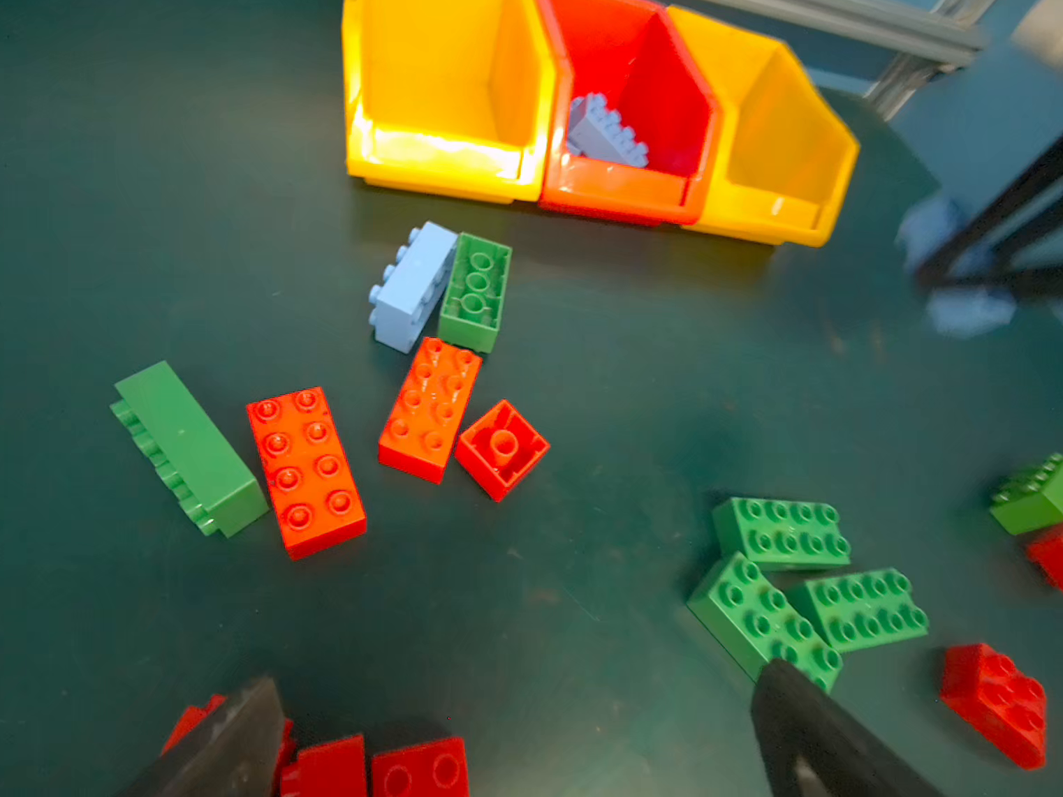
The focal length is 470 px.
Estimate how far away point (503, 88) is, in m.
0.350
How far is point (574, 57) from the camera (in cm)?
38.9
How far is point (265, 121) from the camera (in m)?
0.310
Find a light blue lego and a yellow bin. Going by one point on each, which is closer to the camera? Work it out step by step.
Light blue lego: at (404, 300), depth: about 23.3 cm
Yellow bin: at (445, 50), depth: about 37.0 cm
Comparison: 23.3 < 37.0
Closer: light blue lego
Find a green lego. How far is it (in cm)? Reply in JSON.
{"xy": [1042, 495], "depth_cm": 29.9}
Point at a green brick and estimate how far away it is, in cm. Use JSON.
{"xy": [204, 472], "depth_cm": 17.4}
